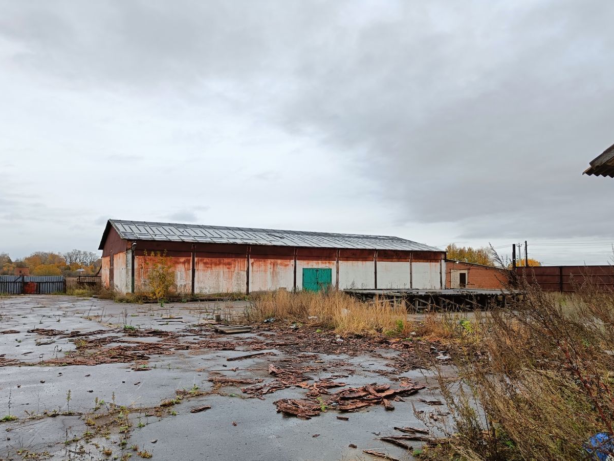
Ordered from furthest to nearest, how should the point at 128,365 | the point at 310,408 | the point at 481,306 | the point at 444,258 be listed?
the point at 444,258
the point at 481,306
the point at 128,365
the point at 310,408

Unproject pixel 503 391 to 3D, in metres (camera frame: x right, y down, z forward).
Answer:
(1.47, 1.21, 3.33)

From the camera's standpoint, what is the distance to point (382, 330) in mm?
11094

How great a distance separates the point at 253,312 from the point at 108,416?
30.9ft

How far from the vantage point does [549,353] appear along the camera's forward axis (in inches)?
118

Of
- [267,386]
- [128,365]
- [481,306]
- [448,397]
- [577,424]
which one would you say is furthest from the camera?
[481,306]

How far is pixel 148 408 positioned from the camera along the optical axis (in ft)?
16.8

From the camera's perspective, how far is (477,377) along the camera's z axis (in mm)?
3470

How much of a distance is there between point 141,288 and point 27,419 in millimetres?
21982

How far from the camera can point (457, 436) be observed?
11.8 ft

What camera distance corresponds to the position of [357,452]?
3.95 m

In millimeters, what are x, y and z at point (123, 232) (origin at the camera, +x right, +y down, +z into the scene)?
(-11321, 121, 27413)

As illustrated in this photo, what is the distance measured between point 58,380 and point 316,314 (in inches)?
306

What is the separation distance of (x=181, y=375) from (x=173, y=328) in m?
6.16

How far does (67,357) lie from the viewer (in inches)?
324

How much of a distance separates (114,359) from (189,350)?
152 cm

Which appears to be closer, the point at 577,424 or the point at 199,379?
the point at 577,424

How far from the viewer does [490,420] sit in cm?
331

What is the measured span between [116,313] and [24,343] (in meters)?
7.74

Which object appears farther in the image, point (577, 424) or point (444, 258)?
point (444, 258)

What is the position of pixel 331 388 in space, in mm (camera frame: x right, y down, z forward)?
(334, 2172, 6115)

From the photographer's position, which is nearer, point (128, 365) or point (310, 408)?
point (310, 408)

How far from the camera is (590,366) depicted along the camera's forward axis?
8.40 ft
